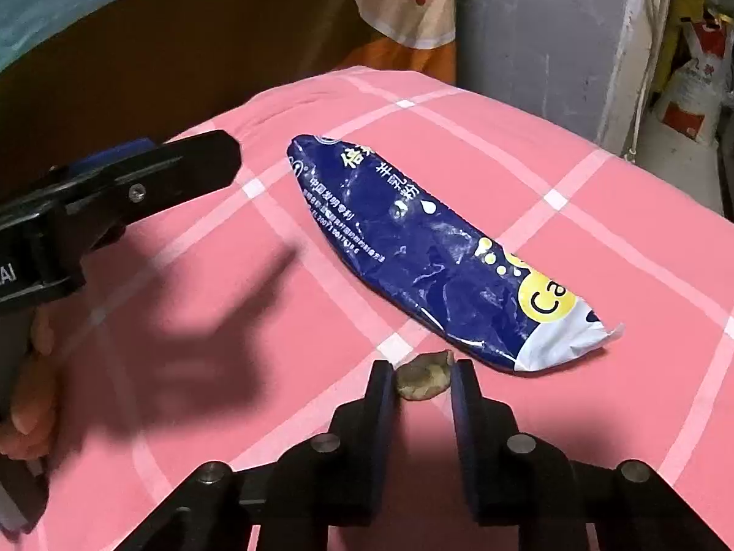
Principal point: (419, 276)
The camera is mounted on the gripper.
Query: From the gripper camera's point of view, where exactly is the blue wrapper? Please answer with x, y, z in centimeters using the axes x right, y down, z forward.
Result: [-0.7, -1.4, 14.5]
